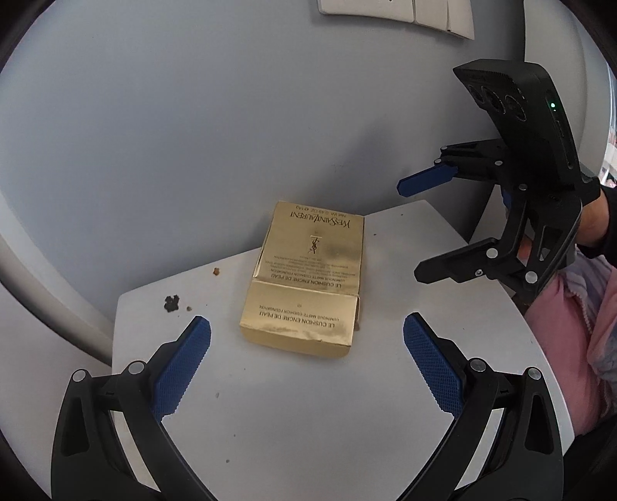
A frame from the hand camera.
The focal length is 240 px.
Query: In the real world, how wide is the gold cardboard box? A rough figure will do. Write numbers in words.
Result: Eight centimetres.
